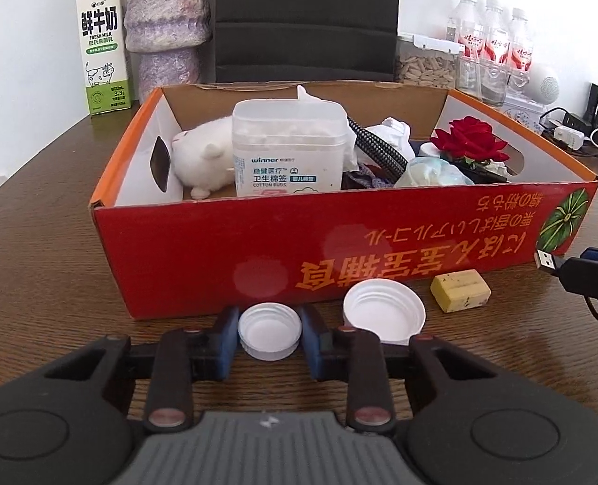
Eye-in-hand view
Would you say the red cardboard box at (226,253) sits under 6 centimetres away from the camera? Yes or no?
Answer: no
I need the actual distance from the cotton bud tub at (287,149) to the white plush toy at (203,159), not the on-screen one. (Unit: cm) Leave out the unit.
Answer: 8.5
How far off is the yellowish soap-like block at (460,290) from whoever took this picture, in cm? Leave out the unit.
Answer: 18.4
is the white plush toy at (203,159) nearer to camera compared to the bigger white cap at (384,310)
Yes or no?
Answer: no
Say whether pixel (335,257) is located less than 30 centimetres from the camera that shot this. Yes or no?
Answer: yes
